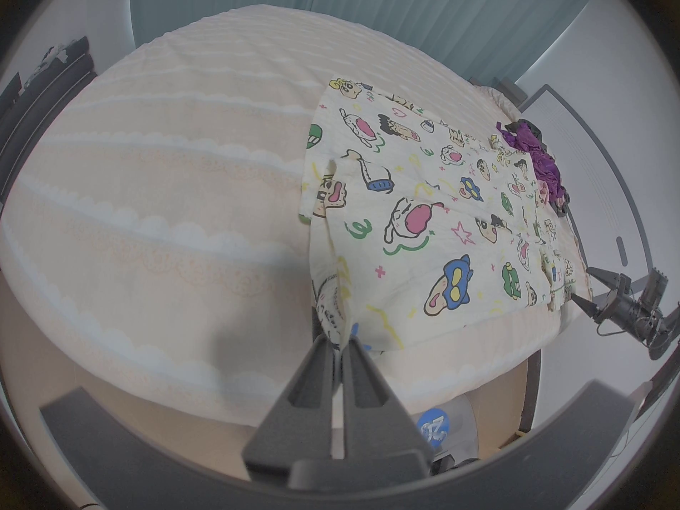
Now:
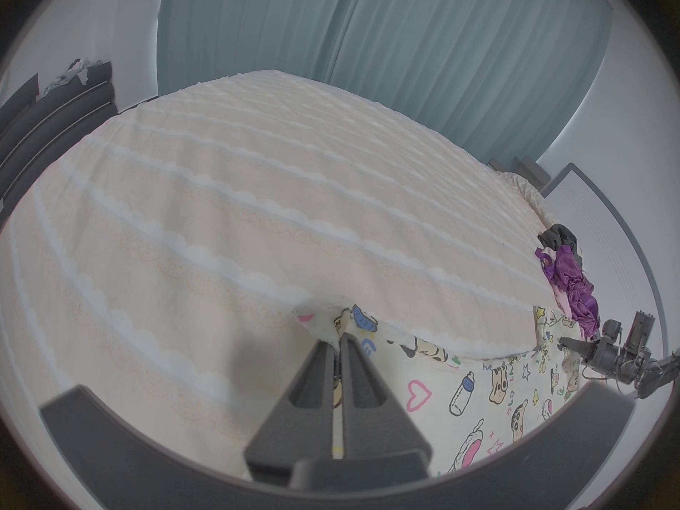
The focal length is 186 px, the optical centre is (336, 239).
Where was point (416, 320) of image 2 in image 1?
[392, 91]
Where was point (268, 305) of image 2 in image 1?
[321, 70]
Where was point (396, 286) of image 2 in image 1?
[379, 80]
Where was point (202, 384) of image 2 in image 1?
[298, 81]
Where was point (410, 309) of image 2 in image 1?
[388, 88]
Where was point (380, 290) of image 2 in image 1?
[370, 79]
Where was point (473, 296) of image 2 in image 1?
[429, 102]
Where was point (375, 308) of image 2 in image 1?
[369, 82]
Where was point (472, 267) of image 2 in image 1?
[429, 95]
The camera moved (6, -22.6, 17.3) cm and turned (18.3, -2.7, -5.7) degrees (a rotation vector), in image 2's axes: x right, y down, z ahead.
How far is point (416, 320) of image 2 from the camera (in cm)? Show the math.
In image 1: (392, 91)
Lens distortion: too large to triangulate
Depth by eye ~ 15.3 cm
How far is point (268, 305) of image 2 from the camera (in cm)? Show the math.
In image 1: (321, 70)
Lens distortion: too large to triangulate
Depth by eye ~ 12.4 cm
